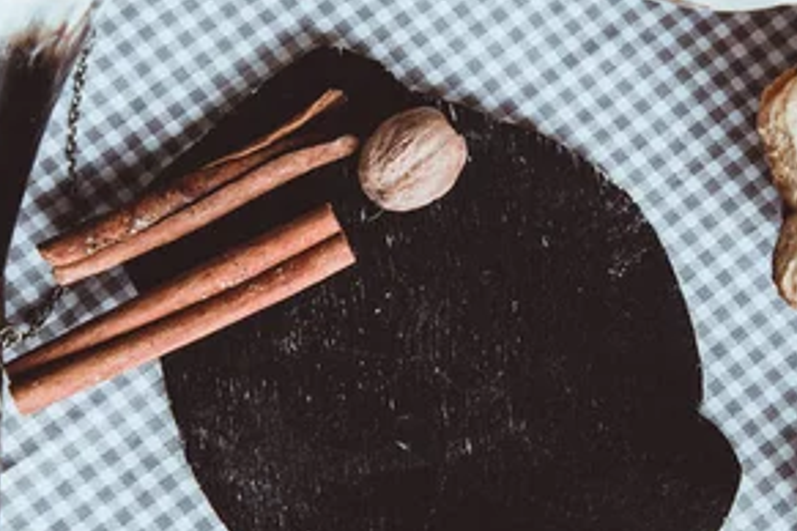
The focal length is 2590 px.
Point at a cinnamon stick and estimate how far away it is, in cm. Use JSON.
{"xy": [179, 327], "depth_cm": 52.0}
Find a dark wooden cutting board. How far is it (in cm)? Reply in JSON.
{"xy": [456, 390], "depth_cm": 53.2}
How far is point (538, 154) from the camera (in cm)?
53.3
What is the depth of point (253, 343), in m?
0.530
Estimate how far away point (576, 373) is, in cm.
53.4
